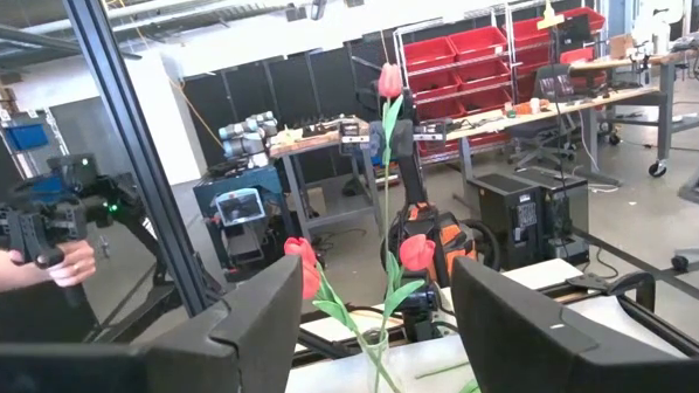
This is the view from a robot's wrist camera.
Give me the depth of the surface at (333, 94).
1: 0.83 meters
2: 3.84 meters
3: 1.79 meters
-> 2
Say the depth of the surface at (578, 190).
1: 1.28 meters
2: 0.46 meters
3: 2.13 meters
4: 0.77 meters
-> 3
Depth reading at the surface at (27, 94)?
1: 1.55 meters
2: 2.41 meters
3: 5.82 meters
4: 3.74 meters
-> 4
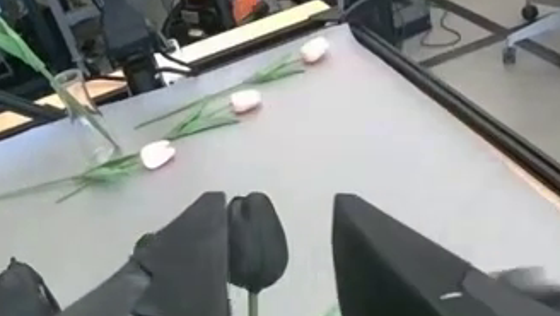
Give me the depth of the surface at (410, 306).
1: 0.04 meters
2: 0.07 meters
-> 2
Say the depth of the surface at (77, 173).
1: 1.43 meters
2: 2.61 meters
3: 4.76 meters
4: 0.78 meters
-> 4
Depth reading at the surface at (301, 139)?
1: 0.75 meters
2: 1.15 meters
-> 1
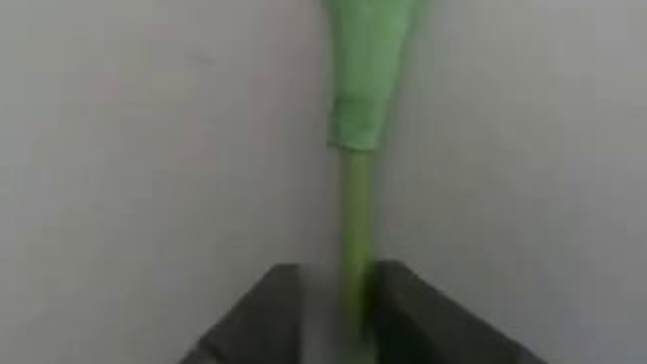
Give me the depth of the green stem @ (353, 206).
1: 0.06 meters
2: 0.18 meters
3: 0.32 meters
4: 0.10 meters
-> 4
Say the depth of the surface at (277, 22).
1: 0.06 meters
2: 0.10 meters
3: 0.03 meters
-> 2
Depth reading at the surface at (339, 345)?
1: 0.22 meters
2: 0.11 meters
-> 2
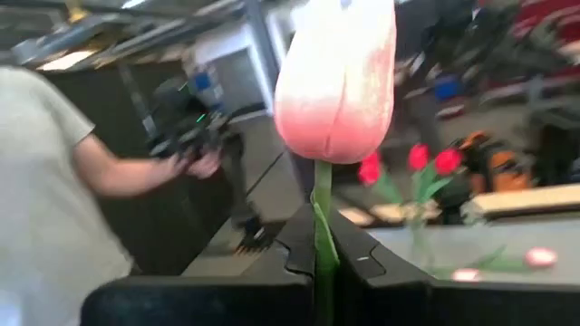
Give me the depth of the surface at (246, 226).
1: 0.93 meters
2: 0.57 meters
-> 1
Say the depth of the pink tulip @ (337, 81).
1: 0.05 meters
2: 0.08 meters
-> 2
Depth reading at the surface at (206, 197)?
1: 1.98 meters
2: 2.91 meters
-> 2
